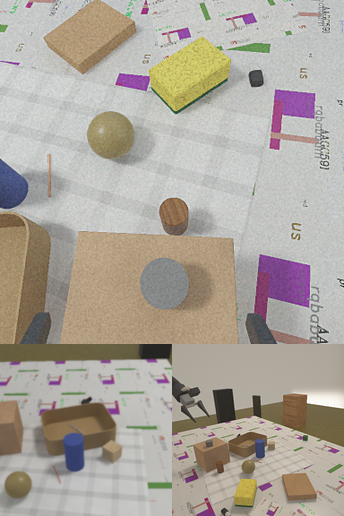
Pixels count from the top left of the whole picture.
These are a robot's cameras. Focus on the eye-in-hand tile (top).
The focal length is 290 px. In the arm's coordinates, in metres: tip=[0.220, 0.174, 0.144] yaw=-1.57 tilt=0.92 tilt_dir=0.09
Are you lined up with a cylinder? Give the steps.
Cylinder: pixel (164, 283)
Spot straight below the gripper: (167, 312)
Error right in the picture: about 0.000 m
Error up in the picture: about 0.017 m
Picture right, in the arm's axes = (cos(yaw), sin(yaw)) = (cos(-1.57), sin(-1.57)) = (0.001, -1.000)
Picture up, in the arm's axes = (-sin(yaw), cos(yaw)) = (1.000, 0.001)
Move = error right * picture right + error up * picture up = 0.000 * (0.001, -1.000) + 0.017 * (1.000, 0.001) = (0.017, 0.000) m
New position = tip + move = (0.220, 0.174) + (0.017, 0.000) = (0.237, 0.174) m
Length of the move = sqrt(0.017^2 + 0.000^2) = 0.017 m
Lined up (within 0.02 m)? 0.017 < 0.02, so yes
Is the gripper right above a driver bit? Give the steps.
Driver bit: pixel (49, 175)
Spot straight below the gripper: (167, 312)
Error right in the picture: about -0.147 m
Error up in the picture: about 0.152 m
Picture right, in the arm's axes = (cos(yaw), sin(yaw)) = (cos(-1.57), sin(-1.57)) = (0.001, -1.000)
Picture up, in the arm's axes = (-sin(yaw), cos(yaw)) = (1.000, 0.001)
Move = error right * picture right + error up * picture up = -0.147 * (0.001, -1.000) + 0.152 * (1.000, 0.001) = (0.152, 0.147) m
New position = tip + move = (0.220, 0.174) + (0.152, 0.147) = (0.372, 0.321) m
Length of the move = sqrt(0.152^2 + 0.147^2) = 0.211 m
Lined up (within 0.02 m)? 0.211 >= 0.02, so no
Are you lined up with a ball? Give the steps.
Ball: pixel (110, 134)
Spot straight below the gripper: (167, 312)
Error right in the picture: about -0.059 m
Error up in the picture: about 0.174 m
Picture right, in the arm's axes = (cos(yaw), sin(yaw)) = (cos(-1.57), sin(-1.57)) = (0.001, -1.000)
Picture up, in the arm's axes = (-sin(yaw), cos(yaw)) = (1.000, 0.001)
Move = error right * picture right + error up * picture up = -0.059 * (0.001, -1.000) + 0.174 * (1.000, 0.001) = (0.174, 0.059) m
New position = tip + move = (0.220, 0.174) + (0.174, 0.059) = (0.394, 0.233) m
Length of the move = sqrt(0.174^2 + 0.059^2) = 0.184 m
Lined up (within 0.02 m)? 0.184 >= 0.02, so no
